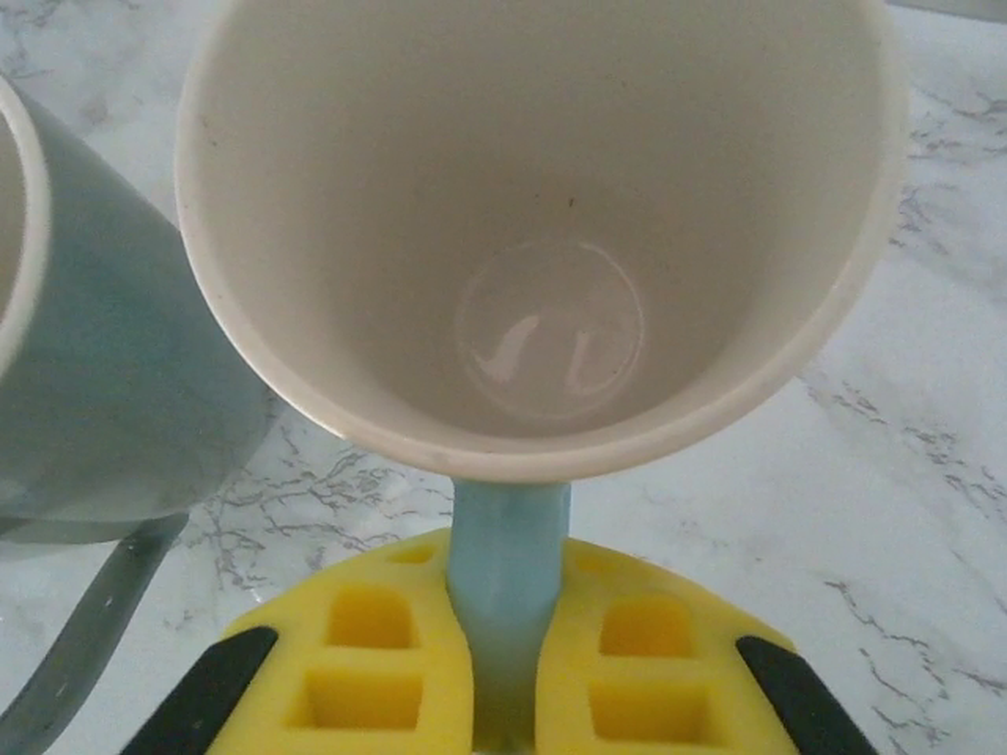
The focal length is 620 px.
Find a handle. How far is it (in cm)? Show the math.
Position in the image: (507, 551)
Endpoints: (454, 606), (551, 613)
Apparent size = √((551 − 454)² + (613 − 606)²) = 97 px
Physical size ≈ 1.1 cm
Depth = focal length × physical size ÷ apparent size = 620 × 1.1 ÷ 97 = 7.0 cm
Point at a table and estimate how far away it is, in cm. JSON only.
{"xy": [899, 519], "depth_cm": 16.1}
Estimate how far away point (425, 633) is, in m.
0.064
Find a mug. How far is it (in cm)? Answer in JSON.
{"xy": [535, 236], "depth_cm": 13.1}
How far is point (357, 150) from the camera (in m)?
0.099
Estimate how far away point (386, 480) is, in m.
0.171
